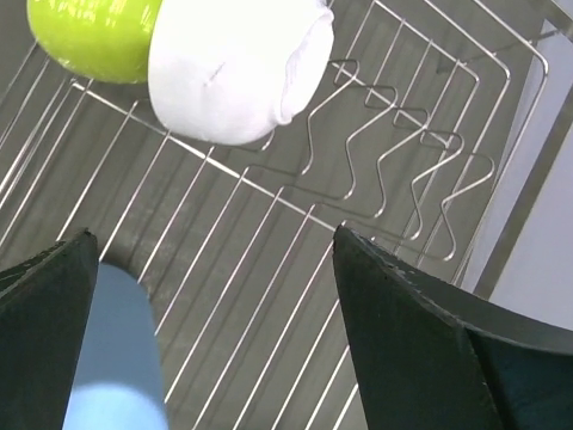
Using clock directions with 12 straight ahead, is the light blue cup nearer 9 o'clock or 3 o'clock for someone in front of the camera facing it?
3 o'clock
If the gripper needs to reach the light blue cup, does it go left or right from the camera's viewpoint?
left
